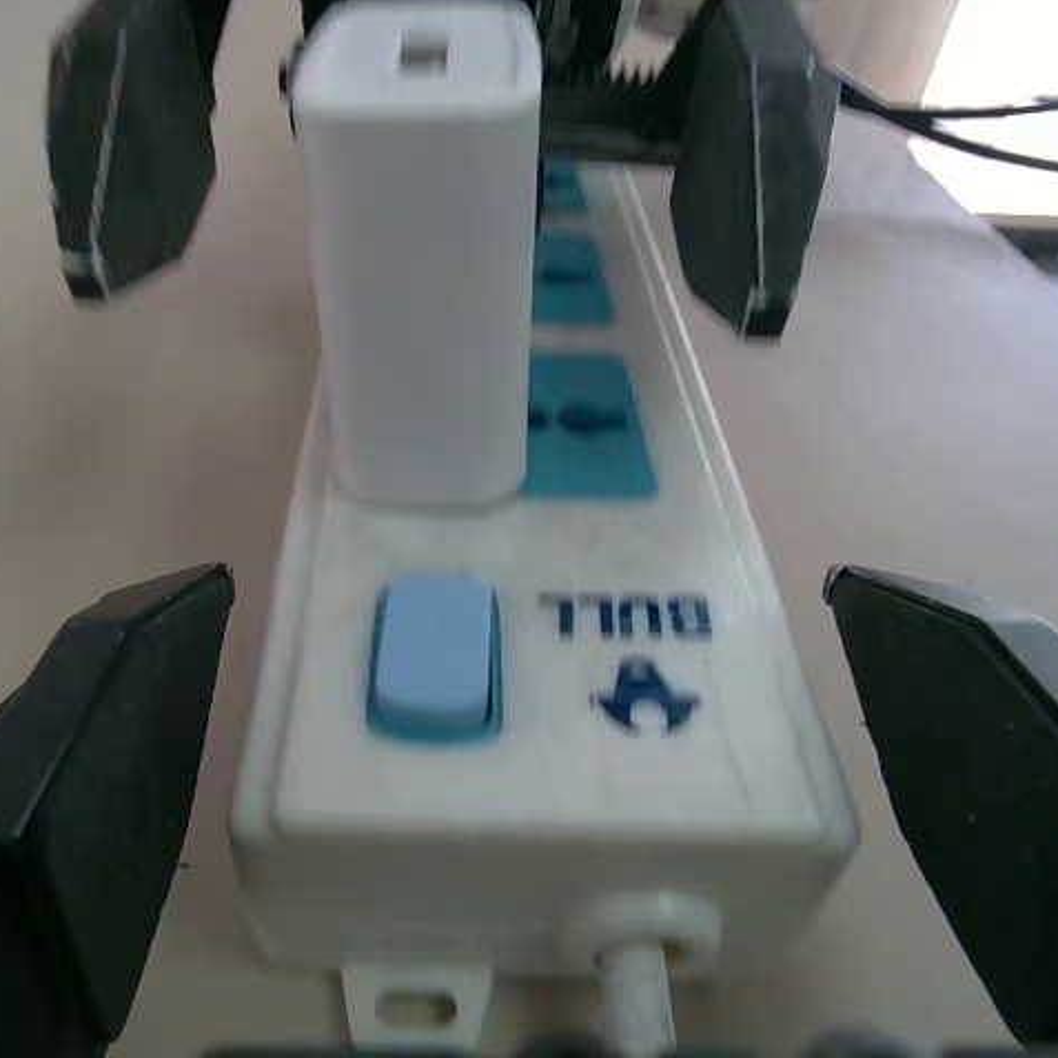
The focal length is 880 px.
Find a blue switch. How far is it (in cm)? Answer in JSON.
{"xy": [433, 693], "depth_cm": 7.9}
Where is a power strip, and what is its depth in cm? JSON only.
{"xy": [655, 797], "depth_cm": 7.6}
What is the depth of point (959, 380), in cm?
19.1
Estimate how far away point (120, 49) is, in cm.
9.9
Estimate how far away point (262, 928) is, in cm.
8.3
